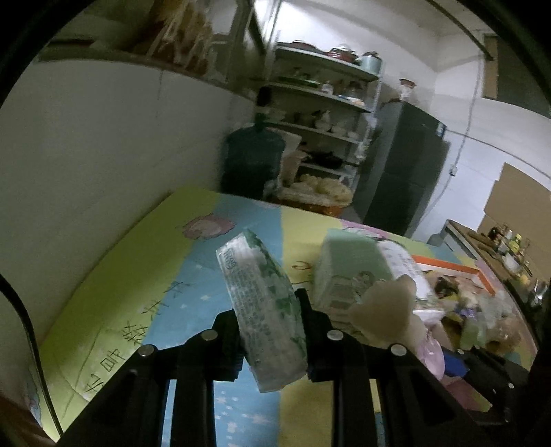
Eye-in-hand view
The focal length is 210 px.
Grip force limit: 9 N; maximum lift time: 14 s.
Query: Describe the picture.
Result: A black gripper holds a whitish, textured object above a blue and yellow patterned table, with a shelf of kitchenware and a dark fridge-like cabinet in the background.
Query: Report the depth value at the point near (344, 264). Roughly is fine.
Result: 20 cm
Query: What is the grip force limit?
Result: 9 N
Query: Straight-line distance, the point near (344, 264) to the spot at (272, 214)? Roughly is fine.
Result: 22 cm
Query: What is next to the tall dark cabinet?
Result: A shelving unit holding pots and dishes is next to it.
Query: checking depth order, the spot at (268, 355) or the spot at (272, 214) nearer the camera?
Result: the spot at (268, 355)
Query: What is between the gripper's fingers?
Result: It is a whitish, textured object that tapers towards the bottom.
